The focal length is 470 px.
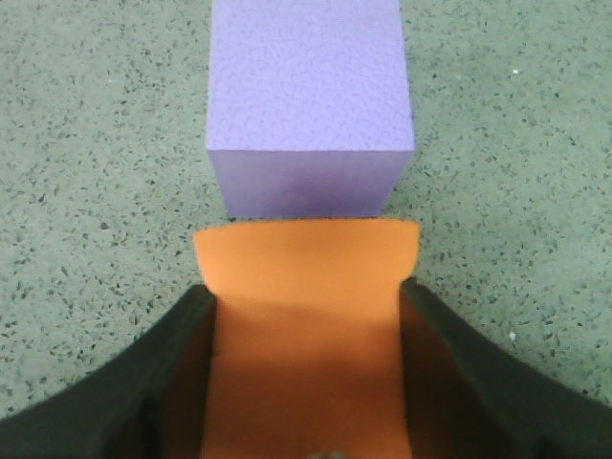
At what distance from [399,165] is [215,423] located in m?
0.09

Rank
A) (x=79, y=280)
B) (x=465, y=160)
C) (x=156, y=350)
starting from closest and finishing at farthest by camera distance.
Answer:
(x=156, y=350), (x=79, y=280), (x=465, y=160)

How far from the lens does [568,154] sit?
205 mm

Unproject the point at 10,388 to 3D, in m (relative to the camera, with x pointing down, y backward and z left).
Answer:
(0.063, -0.164, 0.103)

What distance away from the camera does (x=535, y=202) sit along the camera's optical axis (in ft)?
0.64

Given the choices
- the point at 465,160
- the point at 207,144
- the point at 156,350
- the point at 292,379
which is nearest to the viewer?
the point at 156,350

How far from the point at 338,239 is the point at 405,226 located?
0.02 m

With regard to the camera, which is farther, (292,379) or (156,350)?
(292,379)

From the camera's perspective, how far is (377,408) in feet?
0.35

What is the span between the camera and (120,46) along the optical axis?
0.21 metres

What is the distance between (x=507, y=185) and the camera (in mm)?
198

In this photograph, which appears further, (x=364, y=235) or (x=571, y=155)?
(x=571, y=155)

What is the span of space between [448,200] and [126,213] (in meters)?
0.13

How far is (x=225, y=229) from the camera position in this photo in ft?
0.36

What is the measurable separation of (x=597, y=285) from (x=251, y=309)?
147 mm

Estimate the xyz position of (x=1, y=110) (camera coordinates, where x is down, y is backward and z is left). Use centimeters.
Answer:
(-4.2, -20.1, 13.0)

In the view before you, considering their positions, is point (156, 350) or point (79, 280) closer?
point (156, 350)

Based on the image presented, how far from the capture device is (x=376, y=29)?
15.0cm

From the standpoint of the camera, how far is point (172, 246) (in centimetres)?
18.3

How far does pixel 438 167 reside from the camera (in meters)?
0.20

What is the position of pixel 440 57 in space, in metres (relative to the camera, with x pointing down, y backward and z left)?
(-0.070, -0.220, -0.062)

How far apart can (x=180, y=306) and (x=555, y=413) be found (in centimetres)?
7.4

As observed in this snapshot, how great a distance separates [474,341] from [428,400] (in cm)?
1.6
